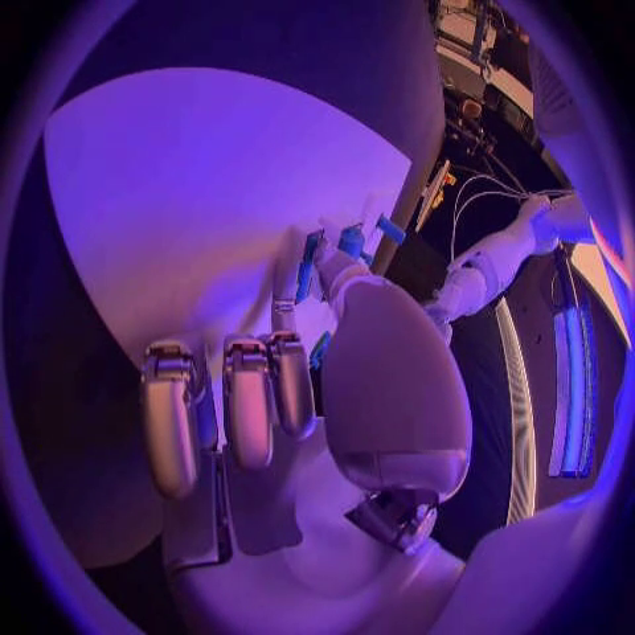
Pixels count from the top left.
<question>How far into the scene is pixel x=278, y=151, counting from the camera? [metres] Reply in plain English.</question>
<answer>The depth is 0.076 m.</answer>
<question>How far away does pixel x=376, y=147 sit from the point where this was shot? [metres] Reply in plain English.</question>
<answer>Estimated at 0.139 m.</answer>
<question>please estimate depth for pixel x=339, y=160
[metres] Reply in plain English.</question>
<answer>Pixel x=339, y=160 sits about 0.113 m away.</answer>
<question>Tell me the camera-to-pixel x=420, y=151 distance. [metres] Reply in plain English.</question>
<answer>Somewhere near 0.261 m.</answer>
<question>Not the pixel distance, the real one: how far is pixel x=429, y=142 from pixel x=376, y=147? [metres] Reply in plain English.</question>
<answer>~0.312 m</answer>
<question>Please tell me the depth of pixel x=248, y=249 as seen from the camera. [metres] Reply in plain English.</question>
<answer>I'd say 0.096 m.</answer>
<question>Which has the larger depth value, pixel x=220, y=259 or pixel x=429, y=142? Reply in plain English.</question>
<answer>Pixel x=429, y=142 is further away.</answer>
